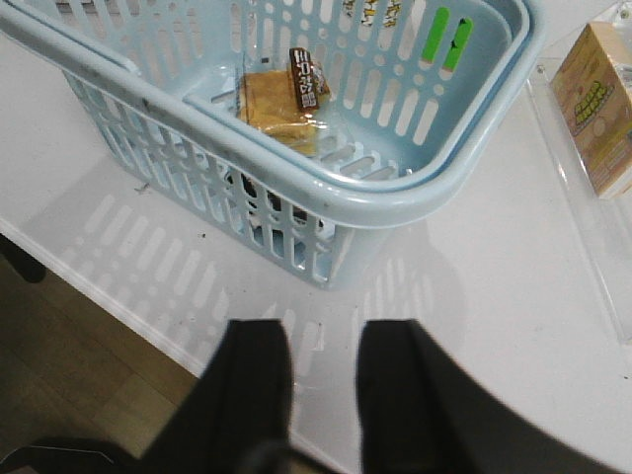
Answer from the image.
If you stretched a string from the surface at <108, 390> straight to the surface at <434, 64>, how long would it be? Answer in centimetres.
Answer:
Straight line: 107.1 cm.
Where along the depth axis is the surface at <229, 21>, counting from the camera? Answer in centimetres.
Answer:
Around 47.9 cm.
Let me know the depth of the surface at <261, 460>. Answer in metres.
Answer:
About 0.075 m from the camera.
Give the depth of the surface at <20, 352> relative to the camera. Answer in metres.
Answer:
Depth: 1.165 m.
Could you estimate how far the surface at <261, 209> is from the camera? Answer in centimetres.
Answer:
Roughly 32.8 cm from the viewpoint.
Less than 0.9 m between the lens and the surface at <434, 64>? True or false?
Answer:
True.
